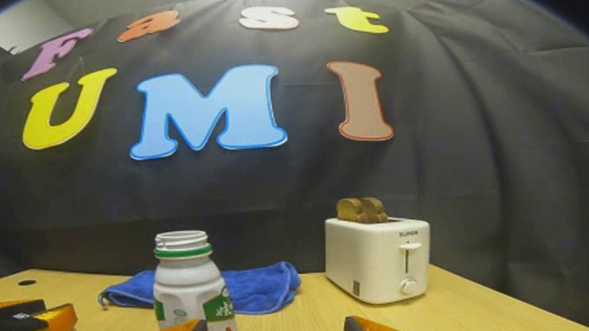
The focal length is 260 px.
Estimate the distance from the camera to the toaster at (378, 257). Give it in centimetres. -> 38
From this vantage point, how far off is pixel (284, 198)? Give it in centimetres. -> 59
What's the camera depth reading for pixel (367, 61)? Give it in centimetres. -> 69
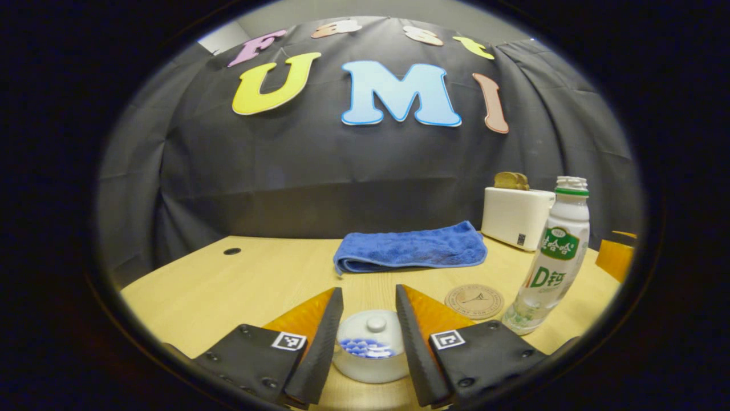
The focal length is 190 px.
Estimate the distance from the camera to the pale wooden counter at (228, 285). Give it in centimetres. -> 26
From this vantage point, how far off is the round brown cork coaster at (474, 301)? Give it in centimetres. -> 21
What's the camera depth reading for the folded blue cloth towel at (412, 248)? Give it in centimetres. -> 41
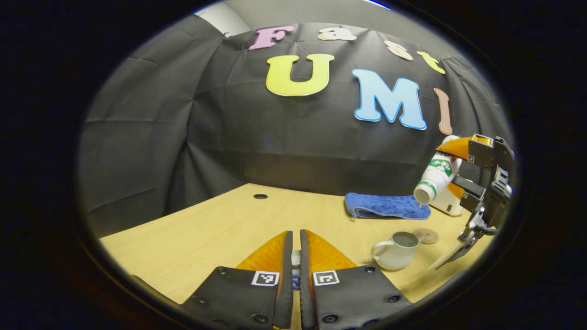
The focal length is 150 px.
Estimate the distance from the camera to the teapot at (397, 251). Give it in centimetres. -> 16
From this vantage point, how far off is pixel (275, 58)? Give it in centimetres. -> 62
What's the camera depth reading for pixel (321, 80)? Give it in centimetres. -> 60
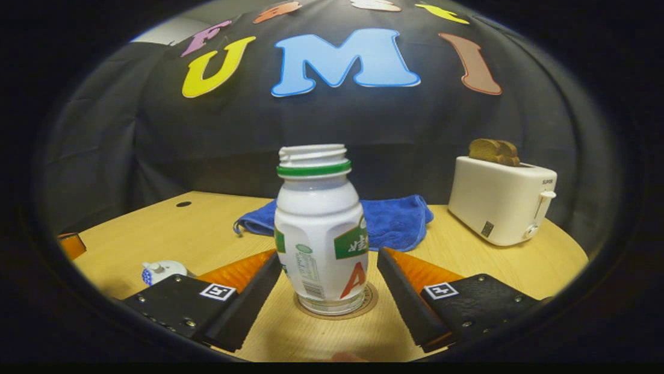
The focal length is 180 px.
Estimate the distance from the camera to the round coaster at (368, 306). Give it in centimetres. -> 14
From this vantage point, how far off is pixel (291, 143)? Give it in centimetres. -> 44
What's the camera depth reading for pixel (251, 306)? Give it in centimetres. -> 7
